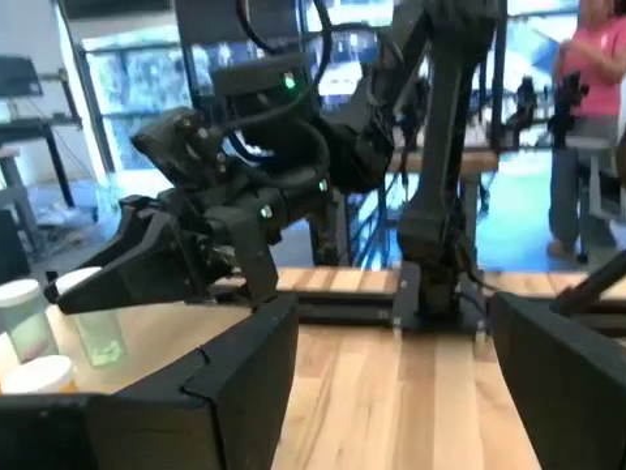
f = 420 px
For the fingers to line up with the white cap located at <16, 293>, the hand should shift 238 millimeters left.
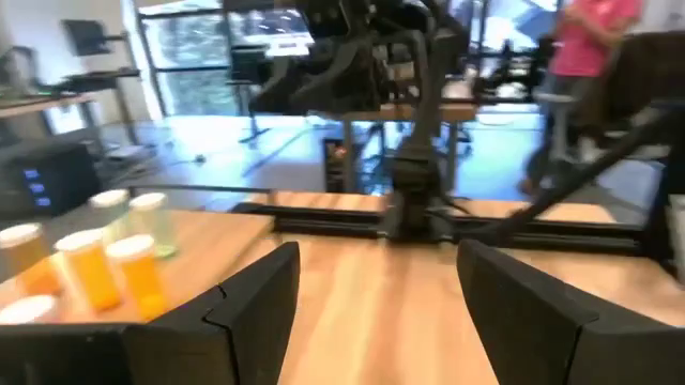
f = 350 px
For the fingers to line up with the white cap located at <15, 235>, the hand should shift 270 millimeters left.
